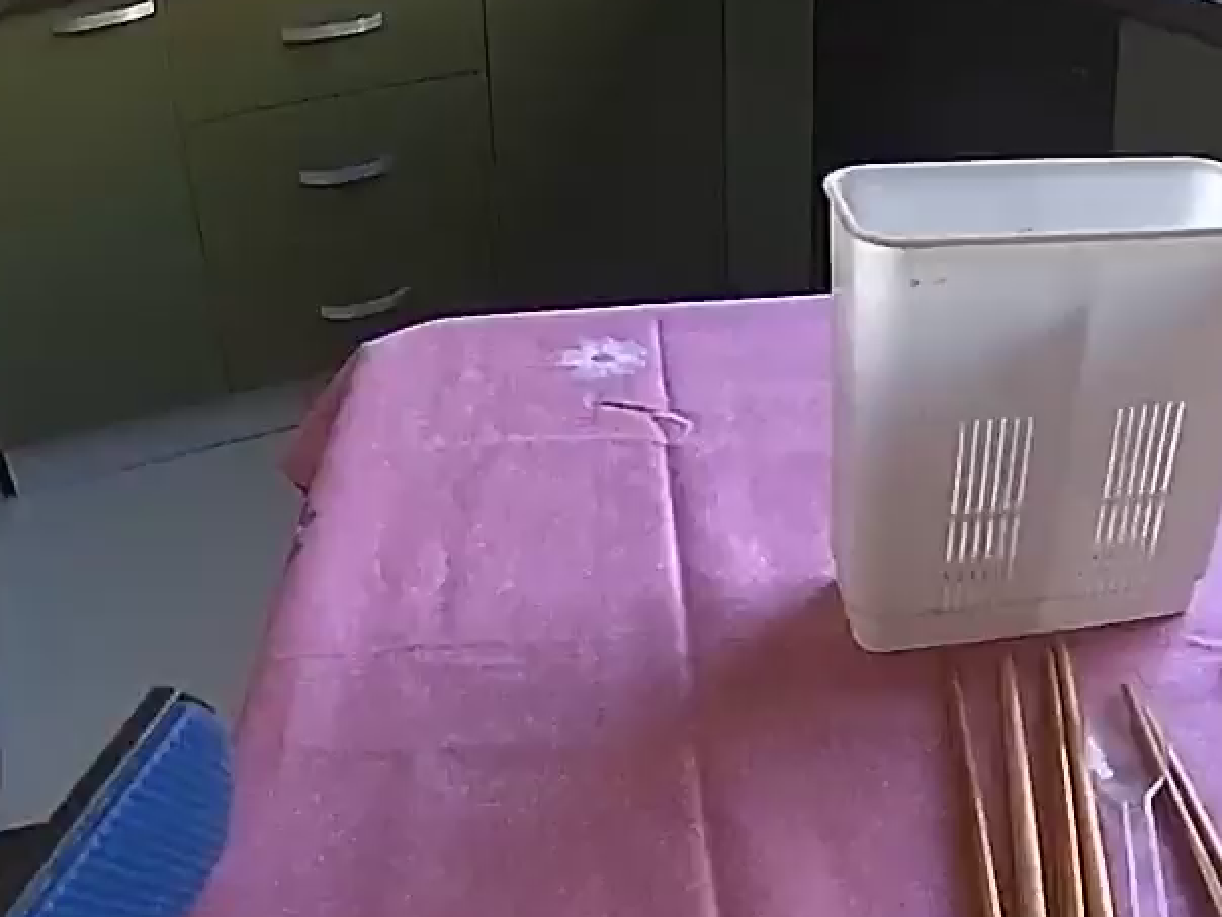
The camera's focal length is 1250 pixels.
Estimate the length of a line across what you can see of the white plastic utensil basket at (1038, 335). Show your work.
Actual span ≈ 16.4 cm
Opposite edges: (1058, 161), (1067, 629)
Span in pixels = √((1067 − 1058)² + (629 − 161)²) = 468 px
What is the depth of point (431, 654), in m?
0.426
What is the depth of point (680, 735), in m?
0.393
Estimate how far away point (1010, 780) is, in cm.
36.8
